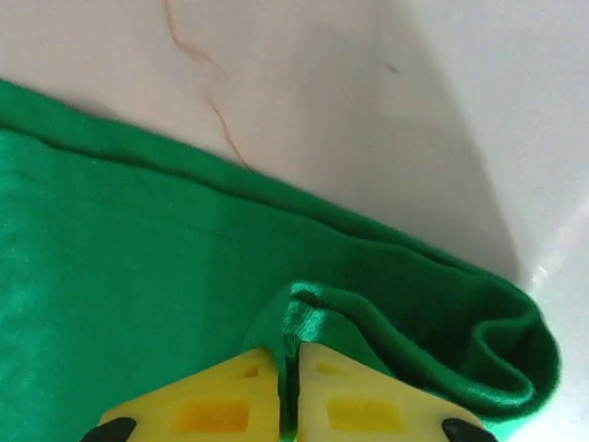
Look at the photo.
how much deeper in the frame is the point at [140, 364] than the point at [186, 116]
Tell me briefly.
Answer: 30 millimeters, approximately.
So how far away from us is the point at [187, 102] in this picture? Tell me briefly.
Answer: Estimated at 110 millimeters.
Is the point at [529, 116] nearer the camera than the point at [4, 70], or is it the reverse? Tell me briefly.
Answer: It's the point at [529, 116].
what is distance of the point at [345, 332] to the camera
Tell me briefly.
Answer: 112 millimeters from the camera.
